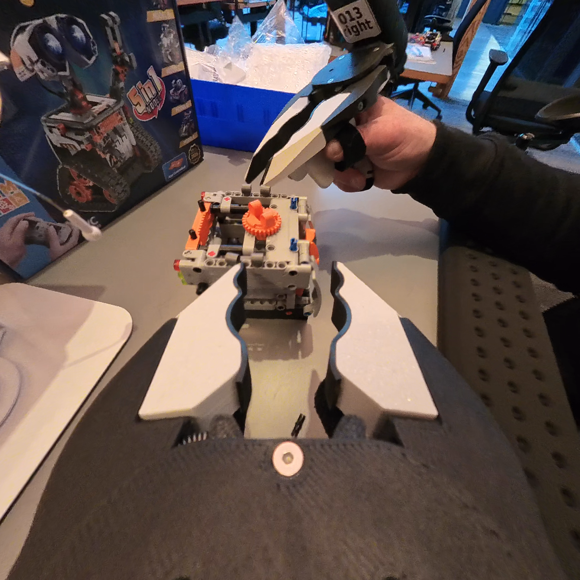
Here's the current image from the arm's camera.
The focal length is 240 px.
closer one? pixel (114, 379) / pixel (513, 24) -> pixel (114, 379)
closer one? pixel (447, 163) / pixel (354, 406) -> pixel (354, 406)
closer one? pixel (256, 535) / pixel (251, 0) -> pixel (256, 535)
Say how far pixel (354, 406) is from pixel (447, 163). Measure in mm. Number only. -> 290
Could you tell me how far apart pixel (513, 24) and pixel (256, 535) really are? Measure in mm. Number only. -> 7818
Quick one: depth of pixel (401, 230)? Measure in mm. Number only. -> 347
